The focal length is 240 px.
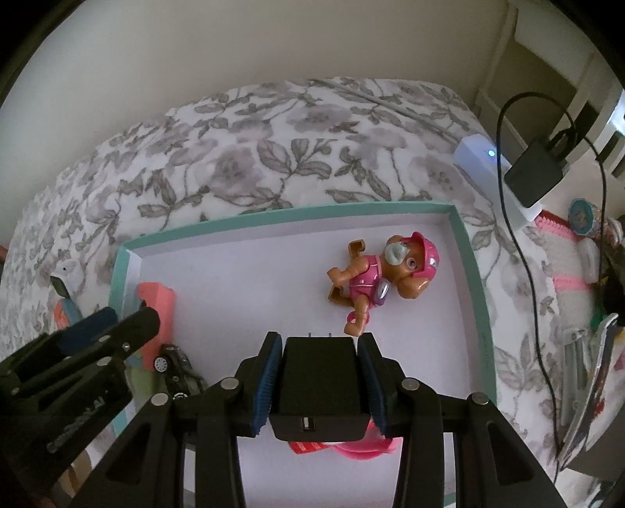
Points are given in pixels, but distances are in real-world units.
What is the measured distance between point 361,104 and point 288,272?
0.24 m

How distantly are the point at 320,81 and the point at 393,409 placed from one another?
15.47 inches

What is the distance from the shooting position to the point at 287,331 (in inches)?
6.55

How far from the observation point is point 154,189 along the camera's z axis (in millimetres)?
213

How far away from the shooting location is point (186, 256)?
0.616 ft

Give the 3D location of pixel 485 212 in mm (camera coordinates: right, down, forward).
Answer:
(173, -65, 196)

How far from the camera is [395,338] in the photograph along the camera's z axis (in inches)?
6.36

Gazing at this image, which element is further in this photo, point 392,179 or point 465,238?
point 392,179

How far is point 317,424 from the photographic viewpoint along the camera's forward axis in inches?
3.11

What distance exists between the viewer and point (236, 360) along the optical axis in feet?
0.53

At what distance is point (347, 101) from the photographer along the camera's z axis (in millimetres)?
254

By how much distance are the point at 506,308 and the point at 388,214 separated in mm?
139

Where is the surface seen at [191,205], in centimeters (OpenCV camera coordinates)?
(-12.1, -6.8, 20.5)

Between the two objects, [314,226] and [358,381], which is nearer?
[358,381]

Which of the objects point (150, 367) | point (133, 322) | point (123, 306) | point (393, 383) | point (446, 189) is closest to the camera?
point (393, 383)

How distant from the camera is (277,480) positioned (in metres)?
0.13

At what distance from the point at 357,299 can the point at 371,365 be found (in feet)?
0.22

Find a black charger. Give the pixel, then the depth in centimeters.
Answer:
(318, 384), 9.0 centimeters

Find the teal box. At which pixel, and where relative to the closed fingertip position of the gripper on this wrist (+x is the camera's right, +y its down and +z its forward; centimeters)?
(474,273), offset (11.5, -3.8, 2.0)
